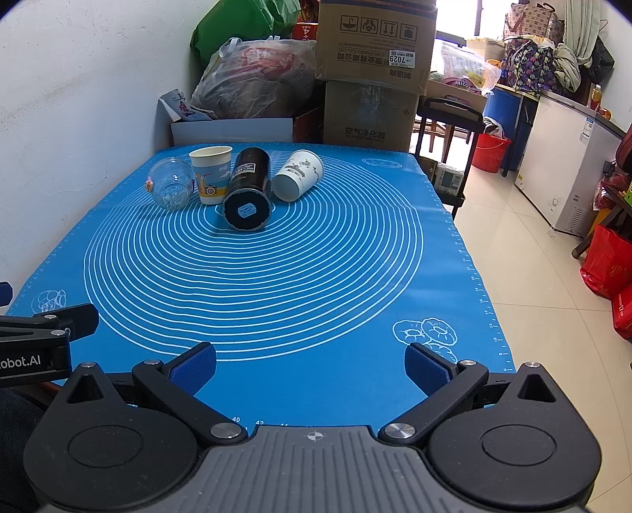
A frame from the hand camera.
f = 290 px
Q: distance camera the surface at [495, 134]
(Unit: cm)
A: ~174.5 centimetres.
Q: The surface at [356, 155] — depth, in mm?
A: ~641 millimetres.
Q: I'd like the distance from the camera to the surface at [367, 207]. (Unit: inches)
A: ~18.0 inches.
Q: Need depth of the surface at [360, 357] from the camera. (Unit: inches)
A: ~10.2 inches.
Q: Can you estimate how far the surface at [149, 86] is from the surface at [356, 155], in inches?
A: ~22.8 inches.
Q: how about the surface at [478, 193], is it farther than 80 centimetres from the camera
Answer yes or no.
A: Yes.
